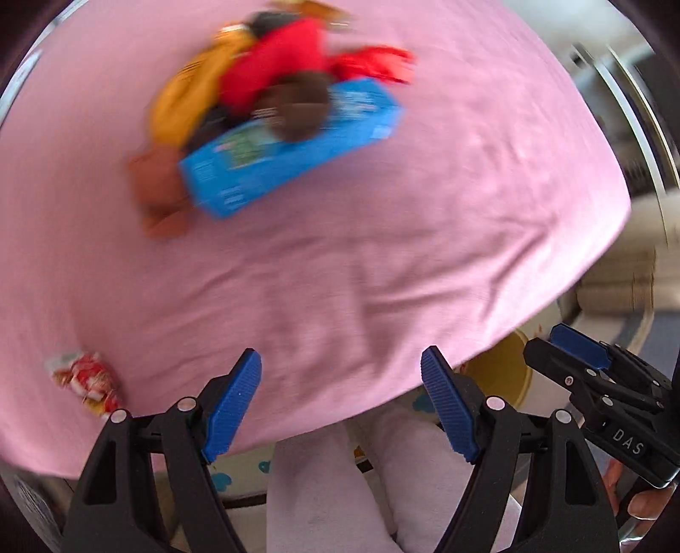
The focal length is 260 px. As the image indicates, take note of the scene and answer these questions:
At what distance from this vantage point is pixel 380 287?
0.21 metres

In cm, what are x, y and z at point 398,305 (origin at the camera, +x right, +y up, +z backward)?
(4.6, -1.6, -20.5)

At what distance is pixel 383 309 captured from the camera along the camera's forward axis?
204 millimetres

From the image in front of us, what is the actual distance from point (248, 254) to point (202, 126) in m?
0.12

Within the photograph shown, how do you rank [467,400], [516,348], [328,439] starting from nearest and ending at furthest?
[467,400] → [328,439] → [516,348]

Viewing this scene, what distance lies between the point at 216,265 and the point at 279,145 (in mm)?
104

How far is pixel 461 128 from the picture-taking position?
9.12 inches

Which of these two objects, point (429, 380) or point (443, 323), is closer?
point (429, 380)

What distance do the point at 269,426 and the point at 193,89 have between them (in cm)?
29.6

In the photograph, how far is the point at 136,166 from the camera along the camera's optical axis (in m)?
0.14

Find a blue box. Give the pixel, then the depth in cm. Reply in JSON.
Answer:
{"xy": [293, 149], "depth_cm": 16.3}

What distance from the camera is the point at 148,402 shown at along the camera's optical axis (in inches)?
6.90

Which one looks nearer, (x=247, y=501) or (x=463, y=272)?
(x=463, y=272)

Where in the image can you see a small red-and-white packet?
[85, 383]

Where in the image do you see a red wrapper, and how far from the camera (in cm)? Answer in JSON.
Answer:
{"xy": [272, 68], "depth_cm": 15.2}

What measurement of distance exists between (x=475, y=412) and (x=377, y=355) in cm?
13.4

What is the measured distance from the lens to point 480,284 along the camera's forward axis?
220 mm

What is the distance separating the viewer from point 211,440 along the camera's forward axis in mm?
61

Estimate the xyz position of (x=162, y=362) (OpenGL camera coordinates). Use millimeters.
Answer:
(-154, -66, -180)

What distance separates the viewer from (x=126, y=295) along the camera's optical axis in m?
0.18

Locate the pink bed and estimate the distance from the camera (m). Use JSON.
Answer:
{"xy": [425, 213], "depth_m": 0.217}
